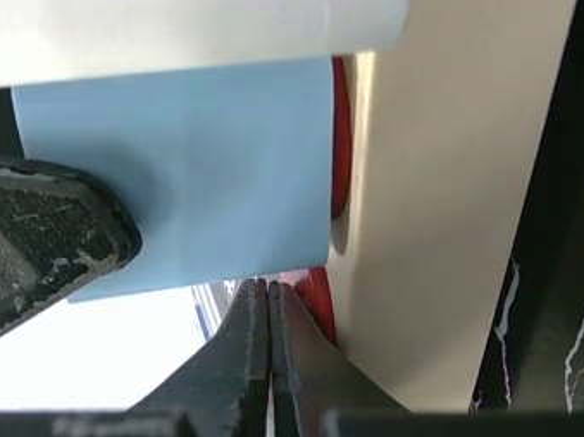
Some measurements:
Along the viewing direction, how far away is the spot at pixel 260,400? In centimetres, please. Round it. 9 cm
Along the viewing direction, how far away is the strip at pixel 479,135? In centimetres, please. Round it. 10 cm
Along the viewing direction, how far away is the spot at pixel 428,76? In centimetres, please. Round it. 9 cm
Along the viewing direction, how far away is the plug at pixel 186,178? In centimetres, please. Round it. 9 cm
Along the viewing direction, how far away is the spot at pixel 233,150? In centimetres, please. Round it. 9 cm
Along the viewing direction, how far away is the spot at pixel 328,150? In centimetres, please. Round it. 10 cm
